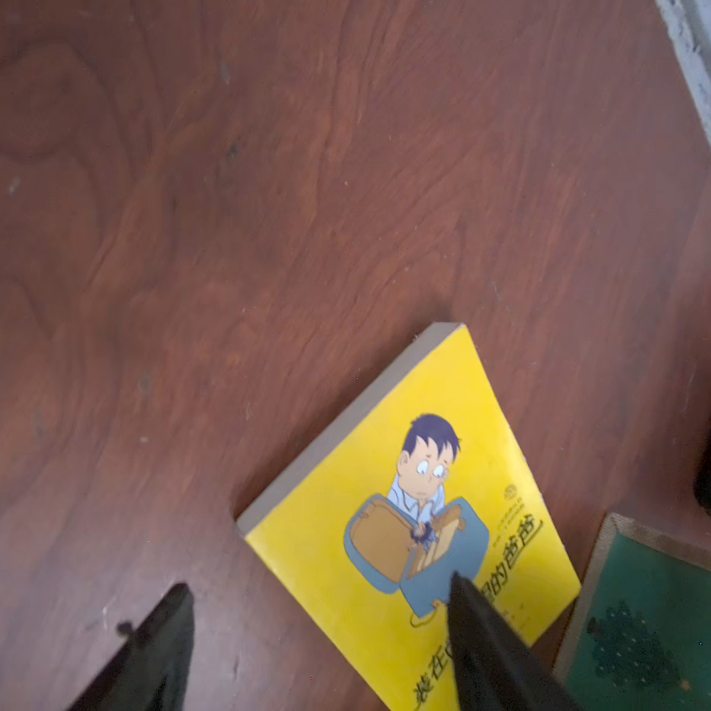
1. How big is the sideways gap from the hand to the yellow book, and which way in centimeters? Answer in a sentence.
To line the gripper up with the yellow book, it needs to move 4.1 cm right.
2. how far forward must the claw go to be level with the yellow book
Report lengths in centimeters. Answer in a sentence.
Ignoring sideways offset, the yellow book is ahead of the fingertips along the approach axis by 8.8 cm.
